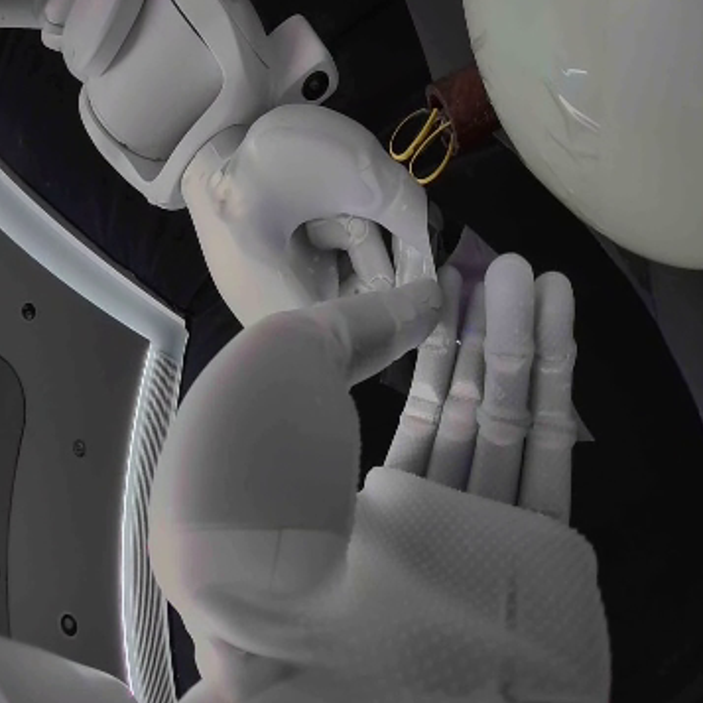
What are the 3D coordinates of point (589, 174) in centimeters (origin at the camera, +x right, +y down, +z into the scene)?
(6.8, -4.1, 5.2)

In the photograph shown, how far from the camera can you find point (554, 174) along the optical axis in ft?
0.223

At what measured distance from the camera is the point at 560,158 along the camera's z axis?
0.196 feet

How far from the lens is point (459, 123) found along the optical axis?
10.11 inches

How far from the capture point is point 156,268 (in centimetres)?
123.7

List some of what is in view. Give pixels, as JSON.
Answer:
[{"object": "scissors", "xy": [418, 142]}]

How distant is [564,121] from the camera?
48 mm

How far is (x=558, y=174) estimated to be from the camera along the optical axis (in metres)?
0.066

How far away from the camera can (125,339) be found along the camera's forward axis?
1.118 meters

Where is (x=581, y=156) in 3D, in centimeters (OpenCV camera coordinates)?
(6.4, -4.4, 5.0)

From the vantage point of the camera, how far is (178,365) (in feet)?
4.609
